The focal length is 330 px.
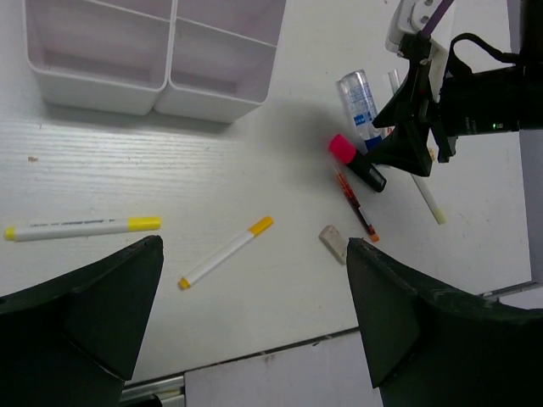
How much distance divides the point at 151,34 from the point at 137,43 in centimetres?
2.1

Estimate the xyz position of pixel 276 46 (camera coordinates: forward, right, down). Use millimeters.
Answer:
(295, 10, -143)

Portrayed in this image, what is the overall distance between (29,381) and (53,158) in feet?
0.89

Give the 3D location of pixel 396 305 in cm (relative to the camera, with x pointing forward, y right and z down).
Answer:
(9.2, 3.7, 2.8)

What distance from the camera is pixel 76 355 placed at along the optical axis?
8.4 cm

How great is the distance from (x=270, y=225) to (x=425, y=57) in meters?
0.22

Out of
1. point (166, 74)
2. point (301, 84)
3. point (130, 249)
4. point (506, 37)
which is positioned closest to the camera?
point (130, 249)

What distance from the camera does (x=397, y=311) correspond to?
0.301 feet

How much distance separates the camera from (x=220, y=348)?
0.35 meters

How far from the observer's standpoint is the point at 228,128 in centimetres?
37.0

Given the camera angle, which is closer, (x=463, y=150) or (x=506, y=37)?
(x=463, y=150)

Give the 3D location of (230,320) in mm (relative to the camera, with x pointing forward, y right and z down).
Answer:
(358, -37, 122)

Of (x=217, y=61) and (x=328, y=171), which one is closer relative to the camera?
(x=217, y=61)

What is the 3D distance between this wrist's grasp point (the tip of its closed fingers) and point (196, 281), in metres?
0.21

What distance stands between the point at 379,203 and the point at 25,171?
1.373ft

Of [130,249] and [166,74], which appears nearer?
[130,249]

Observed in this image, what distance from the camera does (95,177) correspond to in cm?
30.3

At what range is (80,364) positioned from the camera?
0.279ft

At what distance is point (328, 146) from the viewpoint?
438mm

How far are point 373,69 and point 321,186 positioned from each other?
207mm

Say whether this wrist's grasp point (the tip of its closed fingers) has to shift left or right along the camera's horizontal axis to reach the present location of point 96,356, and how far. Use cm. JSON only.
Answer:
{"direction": "left", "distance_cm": 4.2}

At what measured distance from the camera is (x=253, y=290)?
37.3cm

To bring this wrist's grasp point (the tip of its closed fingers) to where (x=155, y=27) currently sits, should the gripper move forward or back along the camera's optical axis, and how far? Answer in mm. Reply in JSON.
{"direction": "forward", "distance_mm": 106}

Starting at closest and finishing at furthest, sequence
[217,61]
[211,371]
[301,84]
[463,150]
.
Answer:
[217,61] < [211,371] < [301,84] < [463,150]

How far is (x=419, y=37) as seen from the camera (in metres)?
0.25

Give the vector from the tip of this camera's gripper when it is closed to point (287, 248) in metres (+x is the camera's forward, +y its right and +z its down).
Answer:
(0.248, 0.032, 0.033)

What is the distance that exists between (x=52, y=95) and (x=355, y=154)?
339 millimetres
